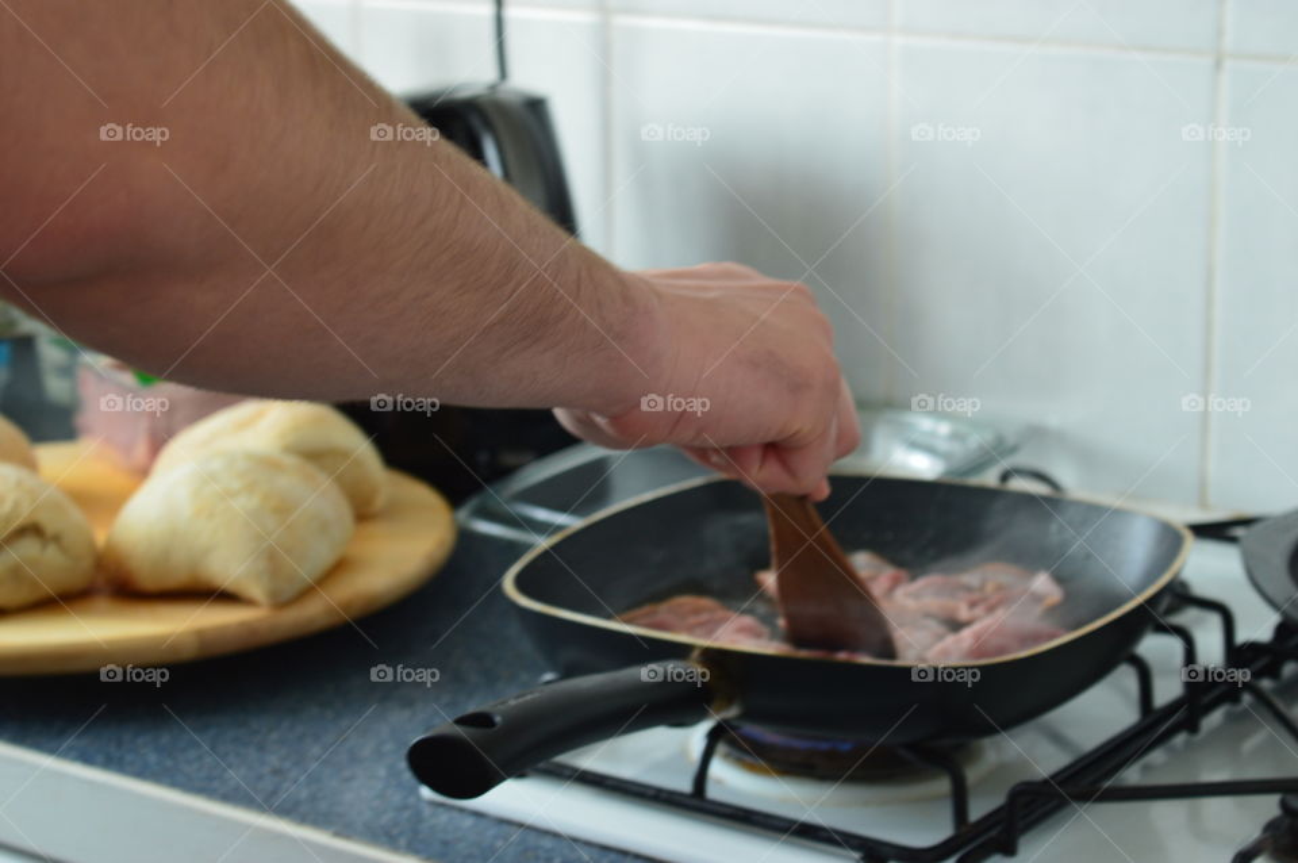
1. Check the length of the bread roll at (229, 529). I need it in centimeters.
close to 10.8 cm
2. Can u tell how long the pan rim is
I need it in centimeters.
around 26.3 cm
